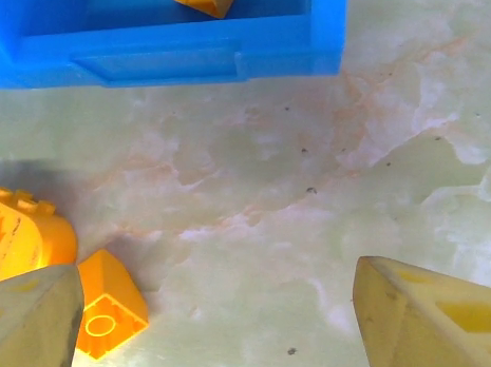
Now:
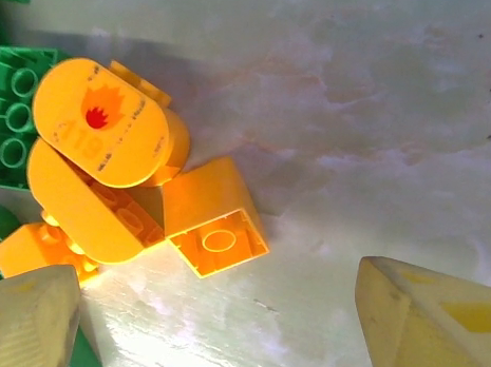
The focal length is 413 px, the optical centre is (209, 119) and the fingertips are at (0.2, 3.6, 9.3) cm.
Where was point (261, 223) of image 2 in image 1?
[143, 300]
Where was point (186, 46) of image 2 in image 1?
[64, 159]
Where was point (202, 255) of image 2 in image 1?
[91, 341]
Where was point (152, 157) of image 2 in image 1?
[30, 265]
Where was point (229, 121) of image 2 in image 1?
[106, 216]
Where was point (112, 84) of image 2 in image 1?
out of view
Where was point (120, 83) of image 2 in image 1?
[0, 207]
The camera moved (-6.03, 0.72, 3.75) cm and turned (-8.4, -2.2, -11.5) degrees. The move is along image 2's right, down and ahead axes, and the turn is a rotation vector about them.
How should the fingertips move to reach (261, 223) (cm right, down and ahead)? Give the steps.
In image 1: (143, 300)
Lens distortion: small
Without the rotation = (143, 300) rotated by (8.4, 2.2, 11.5) degrees = (135, 217)
Parallax in x = 135 - 261 = -126 px
Pixels from centre = 135 - 209 = -74 px
Depth = (focal length · move right - pixels from centre · move ahead) / parallax = (413 · (-6.03) - (-74) · 3.75) / (-126) = (-2490.39 - (-277.5)) / (-126) = -2212.89 / (-126) = 17.6 cm
Right of the camera = (x - centre x) · depth / focal length = (261 - 209) · 17.6 / 413 = 2.2 cm
Down from the camera = (y - centre y) · depth / focal length = (223 - 119) · 17.6 / 413 = 4.4 cm
Offset = (right, down, depth) - fingertips = (2.2, 4.4, 17.6) - (0.2, 3.6, 9.3) = (2.0, 0.8, 8.3) cm
Between the fingers? no
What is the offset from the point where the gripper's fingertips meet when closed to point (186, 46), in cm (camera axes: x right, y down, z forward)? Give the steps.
In image 1: (64, 159)
Lens distortion: small
Without the rotation = (64, 159) rotated by (8.4, 2.2, 11.5) degrees = (82, 71)
Parallax in x = 82 - 186 = -104 px
Pixels from centre = 82 - 209 = -127 px
Depth = (focal length · move right - pixels from centre · move ahead) / parallax = (413 · (-6.03) - (-127) · 3.75) / (-104) = (-2490.39 - (-476.25)) / (-104) = -2014.14 / (-104) = 19.4 cm
Right of the camera = (x - centre x) · depth / focal length = (186 - 209) · 19.4 / 413 = -1.1 cm
Down from the camera = (y - centre y) · depth / focal length = (46 - 119) · 19.4 / 413 = -3.4 cm
Offset = (right, down, depth) - fingertips = (-1.1, -3.4, 19.4) - (0.2, 3.6, 9.3) = (-1.3, -7.0, 10.1) cm
Between the fingers? no
